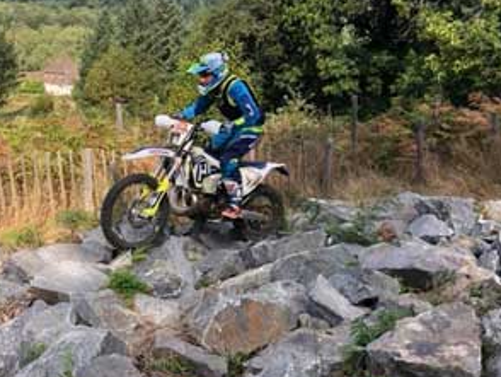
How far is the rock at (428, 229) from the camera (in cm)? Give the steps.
Endpoints: (411, 222), (452, 235)
Real span ≈ 37.0 cm
Apparent span = sqrt((452 - 411)^2 + (235 - 222)^2) = 43 px
Focal length ≈ 660 px
Distance from the camera = focal length * real span / apparent span = 660 * 37.0 / 43 = 567.9 cm
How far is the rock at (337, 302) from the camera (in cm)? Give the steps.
Endpoints: (312, 282), (359, 318)
Real span ≈ 36.9 cm
Apparent span = sqrt((359 - 312)^2 + (318 - 282)^2) = 59 px
Distance from the camera = focal length * real span / apparent span = 660 * 36.9 / 59 = 412.8 cm
